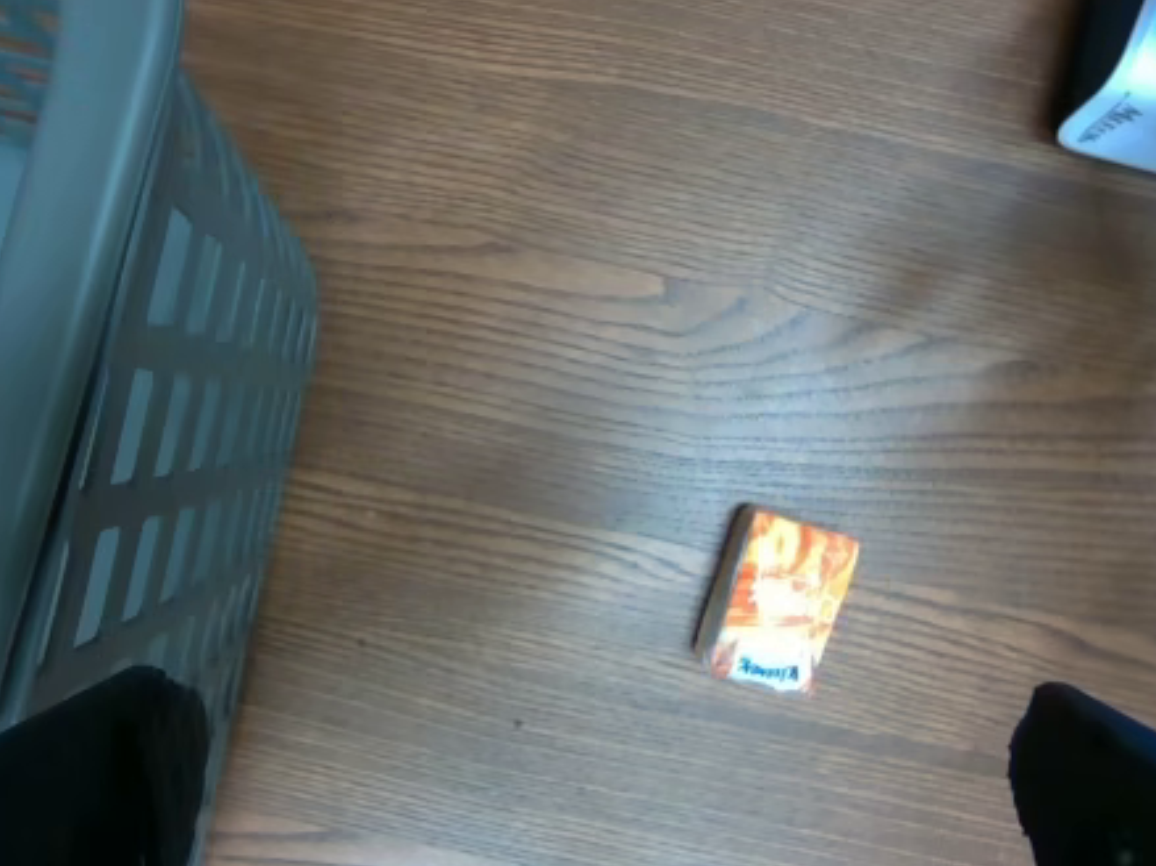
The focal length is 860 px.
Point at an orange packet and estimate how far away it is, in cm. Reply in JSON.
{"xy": [786, 569], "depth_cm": 37.7}
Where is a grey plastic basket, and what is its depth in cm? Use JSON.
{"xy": [35, 282], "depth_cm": 11.5}
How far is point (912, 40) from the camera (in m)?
0.415
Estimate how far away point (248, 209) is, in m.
0.241
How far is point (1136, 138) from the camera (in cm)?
39.2
